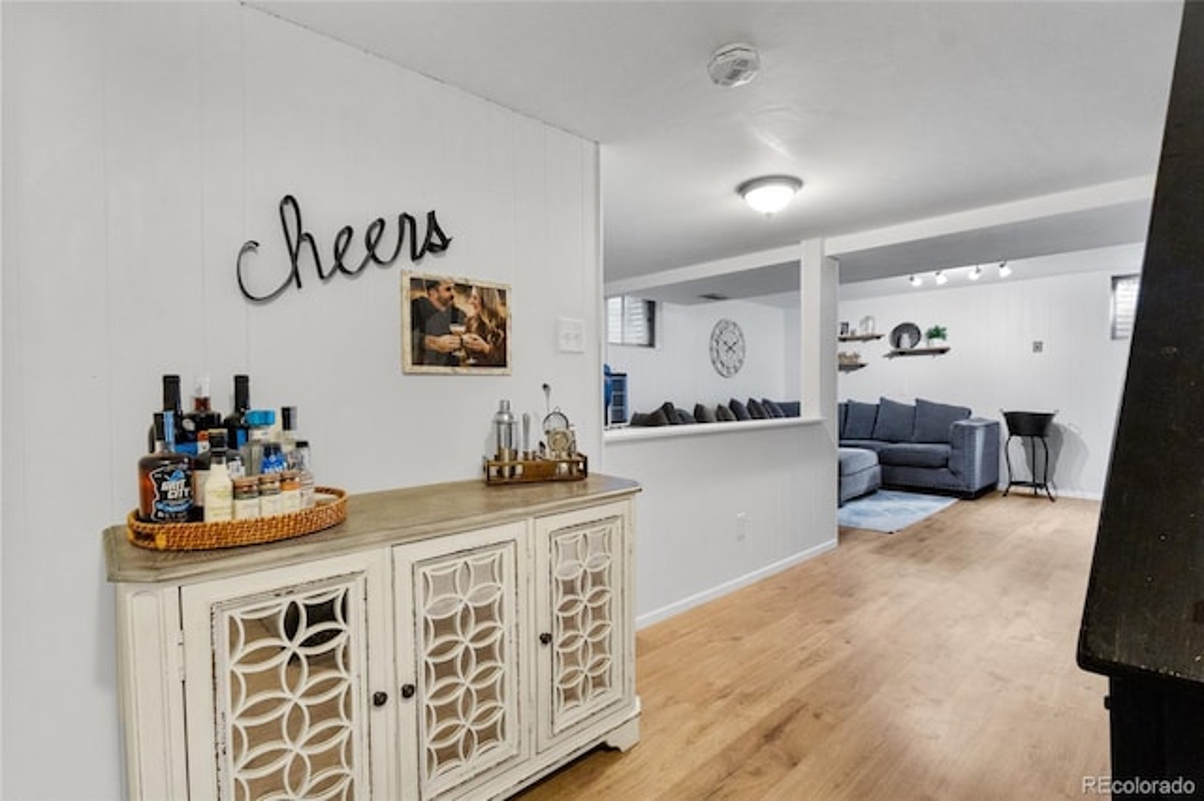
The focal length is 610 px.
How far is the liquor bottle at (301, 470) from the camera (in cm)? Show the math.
Opposite edges: (298, 440), (306, 508)
Physical size ≈ 16.1 cm
Apparent size = √((306 − 298)² + (508 − 440)²) = 68 px
Distance from the camera = focal length × physical size / apparent size = 610 × 16.1 / 68 = 144.4 cm
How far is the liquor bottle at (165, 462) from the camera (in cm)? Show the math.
Opposite edges: (164, 413), (164, 522)
Physical size ≈ 22.2 cm
Apparent size = 522 − 413 = 109 px
Distance from the camera = focal length × physical size / apparent size = 610 × 22.2 / 109 = 124.2 cm
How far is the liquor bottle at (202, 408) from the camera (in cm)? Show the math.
Opposite edges: (203, 376), (203, 439)
Physical size ≈ 14.4 cm
Apparent size = 439 − 376 = 63 px
Distance from the camera = focal length × physical size / apparent size = 610 × 14.4 / 63 = 139.4 cm
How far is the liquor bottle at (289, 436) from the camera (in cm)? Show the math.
Opposite edges: (289, 406), (289, 467)
Physical size ≈ 14.9 cm
Apparent size = 467 − 406 = 61 px
Distance from the camera = focal length × physical size / apparent size = 610 × 14.9 / 61 = 149.0 cm
